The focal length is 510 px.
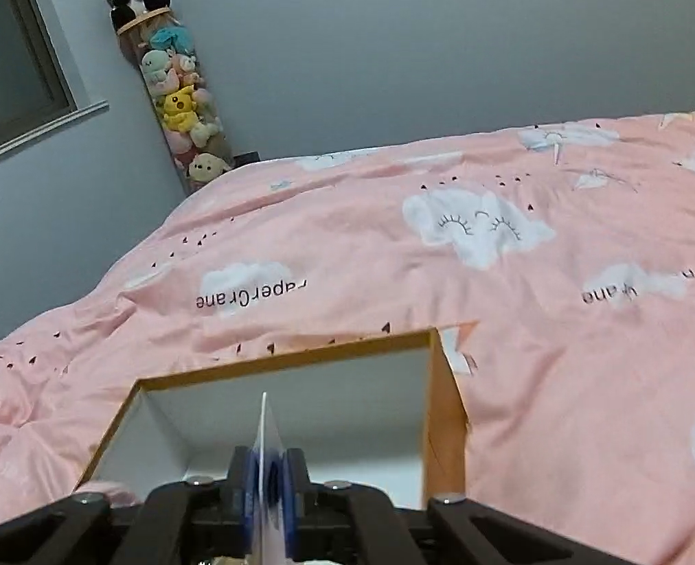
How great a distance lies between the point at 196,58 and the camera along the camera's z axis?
84.50 inches

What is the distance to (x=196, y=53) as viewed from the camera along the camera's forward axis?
2.14 meters

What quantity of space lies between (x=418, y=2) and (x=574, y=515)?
1.97m

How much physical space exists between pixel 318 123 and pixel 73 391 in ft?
5.95

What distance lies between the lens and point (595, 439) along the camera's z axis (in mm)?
330

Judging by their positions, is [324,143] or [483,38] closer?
[483,38]

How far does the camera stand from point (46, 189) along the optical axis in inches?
64.90

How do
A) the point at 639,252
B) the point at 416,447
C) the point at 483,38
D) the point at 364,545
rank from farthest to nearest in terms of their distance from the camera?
the point at 483,38 > the point at 639,252 > the point at 416,447 > the point at 364,545

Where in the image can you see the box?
(444, 419)

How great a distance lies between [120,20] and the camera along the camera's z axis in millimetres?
1964

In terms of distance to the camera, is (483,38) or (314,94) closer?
(483,38)

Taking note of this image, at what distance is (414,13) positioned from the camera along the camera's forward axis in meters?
1.83

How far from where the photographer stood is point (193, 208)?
48.90 inches

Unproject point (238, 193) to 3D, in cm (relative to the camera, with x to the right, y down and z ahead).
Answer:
(-25.9, -21.8, 121.6)

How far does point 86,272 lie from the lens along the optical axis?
1.80 meters

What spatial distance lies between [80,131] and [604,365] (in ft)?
6.67

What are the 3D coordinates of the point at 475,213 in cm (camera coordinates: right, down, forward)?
(20.5, -11.1, 80.0)

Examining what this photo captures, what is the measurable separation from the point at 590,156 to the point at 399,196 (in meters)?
0.46
